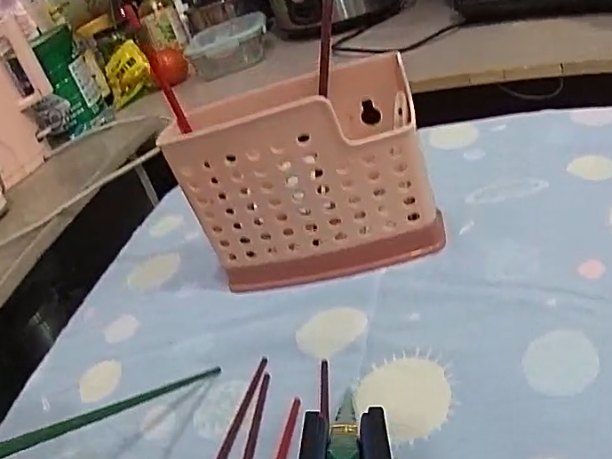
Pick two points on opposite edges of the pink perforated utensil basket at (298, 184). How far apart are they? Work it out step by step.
Physical size ≈ 16.0 cm
Edges: (274, 83), (329, 277)
Size in the image = √((329 − 274)² + (277 − 83)²) = 202 px
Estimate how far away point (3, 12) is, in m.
0.881
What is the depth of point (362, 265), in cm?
43.0
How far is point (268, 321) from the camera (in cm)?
41.7
